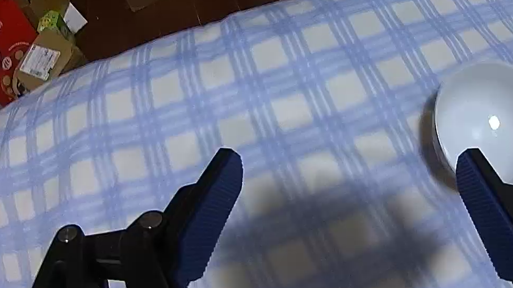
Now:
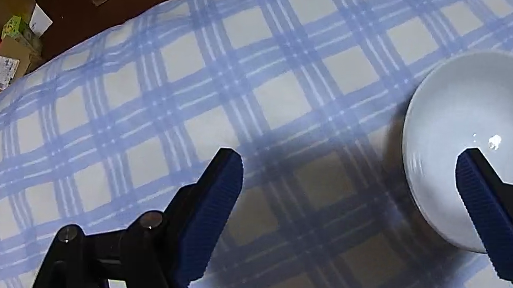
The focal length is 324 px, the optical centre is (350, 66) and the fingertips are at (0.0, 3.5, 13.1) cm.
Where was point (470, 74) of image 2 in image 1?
[479, 77]
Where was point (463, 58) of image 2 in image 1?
[474, 66]
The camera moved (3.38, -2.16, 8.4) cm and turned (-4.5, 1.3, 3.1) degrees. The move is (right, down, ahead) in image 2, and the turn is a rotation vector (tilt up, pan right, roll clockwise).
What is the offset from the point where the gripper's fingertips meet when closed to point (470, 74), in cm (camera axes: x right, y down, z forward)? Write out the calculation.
Same point in image 1: (479, 77)
Lens distortion: small
Corrected for the turn = (479, 77) rotated by (4.5, -1.3, -3.1) degrees = (470, 45)
Disparity in y = 45 − 74 = -29 px
Pixels from centre = 45 − 66 = -21 px
Depth = (focal length × move down − pixels from centre × move ahead) / disparity = (324 × (-2.16) − (-21) × 8.4) / (-29) = (-699.84 − (-176.4)) / (-29) = -523.44 / (-29) = 18.0 cm
Right of the camera ≈ 7.1 cm
Down from the camera ≈ 0.5 cm
From the fingertips = (right, down, depth) − fingertips = (7.1, 0.5, 18.0) − (0.0, 3.5, 13.1) = (7.1, -3.0, 4.9) cm
Would closing now pinch that exact spot? no
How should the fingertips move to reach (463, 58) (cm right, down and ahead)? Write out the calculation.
Same point in image 1: (474, 66)
Lens distortion: small
Corrected for the turn = (474, 66) rotated by (4.5, -1.3, -3.1) degrees = (465, 34)
Disparity in y = 34 − 58 = -24 px
Pixels from centre = 34 − 66 = -32 px
Depth = (focal length × move down − pixels from centre × move ahead) / disparity = (324 × (-2.16) − (-32) × 8.4) / (-24) = (-699.84 − (-268.8)) / (-24) = -431.04 / (-24) = 18.0 cm
Right of the camera ≈ 6.5 cm
Down from the camera ≈ -0.5 cm
From the fingertips = (right, down, depth) − fingertips = (6.5, -0.5, 18.0) − (0.0, 3.5, 13.1) = (6.5, -4.0, 4.9) cm
Would closing now pinch that exact spot? no
